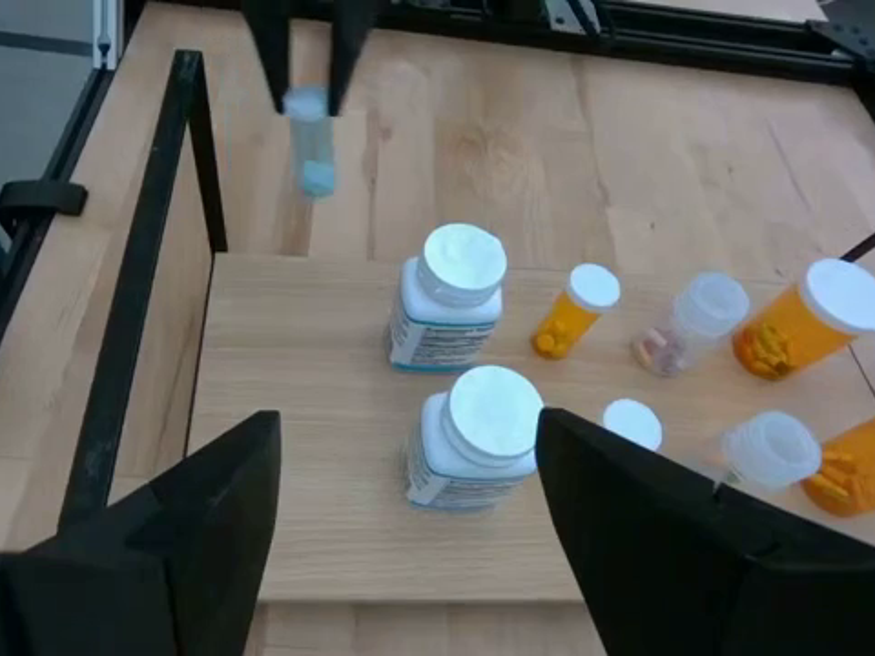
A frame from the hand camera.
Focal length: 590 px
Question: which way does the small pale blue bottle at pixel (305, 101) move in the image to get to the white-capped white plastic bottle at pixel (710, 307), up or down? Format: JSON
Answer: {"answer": "down"}

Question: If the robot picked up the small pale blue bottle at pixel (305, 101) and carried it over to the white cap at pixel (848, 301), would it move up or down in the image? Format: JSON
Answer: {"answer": "down"}

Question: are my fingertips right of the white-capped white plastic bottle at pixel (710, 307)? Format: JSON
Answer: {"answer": false}

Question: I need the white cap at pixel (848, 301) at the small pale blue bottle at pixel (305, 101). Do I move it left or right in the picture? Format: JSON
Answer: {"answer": "left"}

